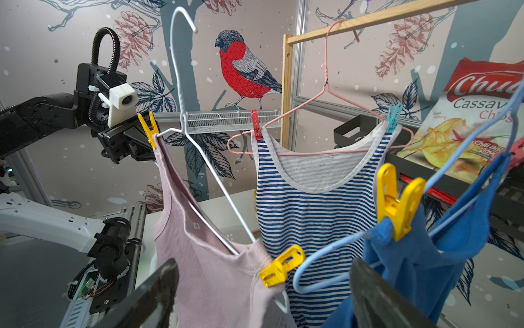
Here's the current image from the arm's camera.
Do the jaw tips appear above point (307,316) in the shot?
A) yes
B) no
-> A
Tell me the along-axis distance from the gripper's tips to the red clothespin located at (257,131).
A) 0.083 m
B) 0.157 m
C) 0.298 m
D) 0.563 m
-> C
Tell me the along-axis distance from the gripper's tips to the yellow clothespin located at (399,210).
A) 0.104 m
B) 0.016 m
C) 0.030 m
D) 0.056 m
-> C
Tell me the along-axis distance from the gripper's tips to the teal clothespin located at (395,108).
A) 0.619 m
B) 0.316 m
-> B
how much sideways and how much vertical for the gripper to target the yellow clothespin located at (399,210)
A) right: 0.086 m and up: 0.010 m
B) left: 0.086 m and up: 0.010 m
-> A
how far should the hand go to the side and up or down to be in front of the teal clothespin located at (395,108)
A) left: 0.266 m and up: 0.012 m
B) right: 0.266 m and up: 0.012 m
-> B
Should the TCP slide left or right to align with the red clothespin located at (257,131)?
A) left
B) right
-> A
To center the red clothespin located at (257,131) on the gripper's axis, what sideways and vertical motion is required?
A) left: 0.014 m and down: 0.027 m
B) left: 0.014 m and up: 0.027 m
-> A
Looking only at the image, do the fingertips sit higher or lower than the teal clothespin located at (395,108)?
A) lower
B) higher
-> A
